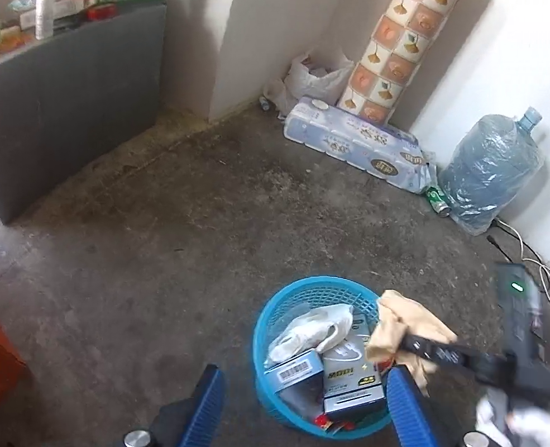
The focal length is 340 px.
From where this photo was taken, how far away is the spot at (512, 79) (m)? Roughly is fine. 0.92 metres.
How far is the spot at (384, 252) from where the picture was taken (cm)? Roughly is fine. 90 centimetres.
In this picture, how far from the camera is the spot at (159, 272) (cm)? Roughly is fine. 70 centimetres.
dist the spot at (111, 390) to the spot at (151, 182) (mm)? 526 millimetres.
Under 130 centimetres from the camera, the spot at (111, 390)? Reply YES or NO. YES.
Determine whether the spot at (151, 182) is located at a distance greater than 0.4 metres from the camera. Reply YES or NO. YES.
